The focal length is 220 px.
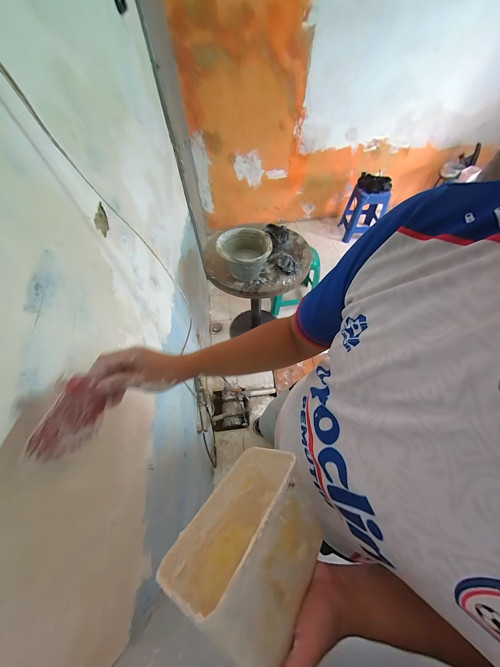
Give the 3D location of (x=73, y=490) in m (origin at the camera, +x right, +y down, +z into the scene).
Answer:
(-0.247, 0.220, 0.310)

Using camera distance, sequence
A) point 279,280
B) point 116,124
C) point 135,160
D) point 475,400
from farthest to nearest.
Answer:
1. point 279,280
2. point 135,160
3. point 116,124
4. point 475,400

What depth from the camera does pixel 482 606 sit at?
152 mm

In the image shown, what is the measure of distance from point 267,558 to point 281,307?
1.73 metres

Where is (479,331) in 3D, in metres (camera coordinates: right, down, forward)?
(0.156, -0.001, 0.150)

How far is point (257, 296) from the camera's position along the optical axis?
108.3 centimetres

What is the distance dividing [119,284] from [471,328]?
1.993 ft

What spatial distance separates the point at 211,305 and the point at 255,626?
6.244 feet

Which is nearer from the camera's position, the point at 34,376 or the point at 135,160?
the point at 34,376

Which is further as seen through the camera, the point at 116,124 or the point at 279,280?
the point at 279,280

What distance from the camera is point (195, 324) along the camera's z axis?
189.3cm

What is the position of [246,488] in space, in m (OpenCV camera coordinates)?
(-0.006, 0.254, 0.363)

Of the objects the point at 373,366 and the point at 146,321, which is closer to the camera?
the point at 373,366

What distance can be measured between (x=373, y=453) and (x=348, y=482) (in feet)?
0.20

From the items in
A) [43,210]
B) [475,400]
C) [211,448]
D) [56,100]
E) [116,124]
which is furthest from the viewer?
[211,448]

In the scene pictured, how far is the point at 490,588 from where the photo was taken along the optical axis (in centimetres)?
14.5

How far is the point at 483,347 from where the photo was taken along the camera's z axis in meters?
0.15

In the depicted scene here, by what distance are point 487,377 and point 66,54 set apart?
2.833ft

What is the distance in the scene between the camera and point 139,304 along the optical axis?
2.100ft

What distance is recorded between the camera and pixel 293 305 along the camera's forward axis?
1.90 m

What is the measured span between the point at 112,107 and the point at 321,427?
0.90m

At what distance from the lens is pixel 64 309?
14.06 inches

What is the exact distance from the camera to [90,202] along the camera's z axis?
0.45 metres
